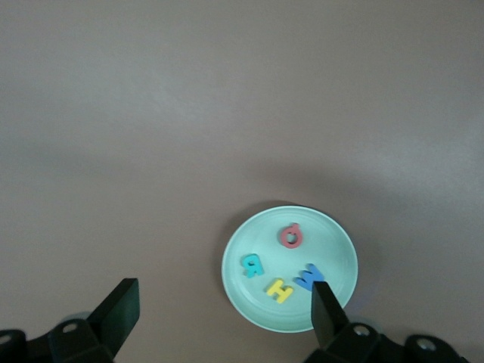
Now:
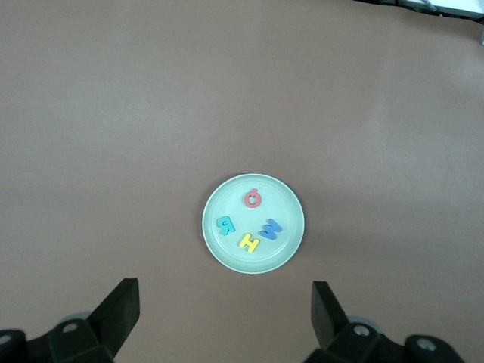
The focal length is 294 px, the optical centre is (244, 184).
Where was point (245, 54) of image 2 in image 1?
[308, 41]
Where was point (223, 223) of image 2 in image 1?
[249, 263]
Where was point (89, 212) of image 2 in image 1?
[79, 226]
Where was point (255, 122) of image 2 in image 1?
[309, 136]
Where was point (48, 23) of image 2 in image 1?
out of view
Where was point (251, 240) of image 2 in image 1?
[283, 287]
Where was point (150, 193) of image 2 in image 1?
[158, 212]
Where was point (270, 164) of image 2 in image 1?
[321, 194]
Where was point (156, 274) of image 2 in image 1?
[156, 313]
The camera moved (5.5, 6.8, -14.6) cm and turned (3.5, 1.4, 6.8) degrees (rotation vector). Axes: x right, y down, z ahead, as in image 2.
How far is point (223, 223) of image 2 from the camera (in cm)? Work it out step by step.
Match in image 1: (249, 263)
Lens distortion: small
Without the rotation = (249, 263) rotated by (-3.5, -1.4, -6.8) degrees = (252, 282)
Parallax in y = 282 - 223 = 59 px
Pixels from centre = 282 - 184 = 98 px
Depth = (focal length × move down - pixels from centre × move ahead) / parallax = (294 × 6.8 - 98 × (-14.6)) / 59 = (1999.2 - (-1430.8)) / 59 = 3430 / 59 = 58.1 cm
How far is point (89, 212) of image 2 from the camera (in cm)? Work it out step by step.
Match in image 1: (79, 226)
Lens distortion: small
Without the rotation = (79, 226) rotated by (-3.5, -1.4, -6.8) degrees = (75, 266)
Parallax in y = 266 - 212 = 54 px
Pixels from centre = 266 - 184 = 82 px
Depth = (focal length × move down - pixels from centre × move ahead) / parallax = (294 × 6.8 - 82 × (-14.6)) / 54 = (1999.2 - (-1197.2)) / 54 = 3196.4 / 54 = 59.2 cm
